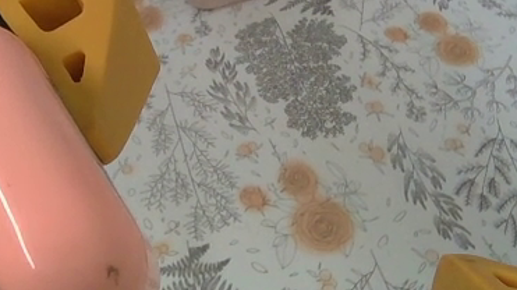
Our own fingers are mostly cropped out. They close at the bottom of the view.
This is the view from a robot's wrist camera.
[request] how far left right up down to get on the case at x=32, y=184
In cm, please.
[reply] 2.8 cm left and 2.4 cm up.
